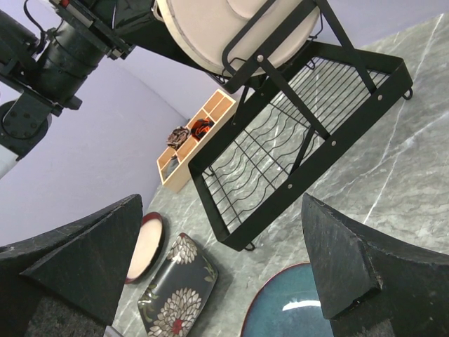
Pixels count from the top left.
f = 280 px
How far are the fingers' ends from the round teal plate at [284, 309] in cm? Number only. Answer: 30.4
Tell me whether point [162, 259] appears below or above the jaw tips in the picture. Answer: below
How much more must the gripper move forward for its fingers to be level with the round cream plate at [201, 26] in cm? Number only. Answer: 23.2
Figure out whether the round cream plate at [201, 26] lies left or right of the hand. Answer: left
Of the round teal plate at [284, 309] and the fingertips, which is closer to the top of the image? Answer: the fingertips
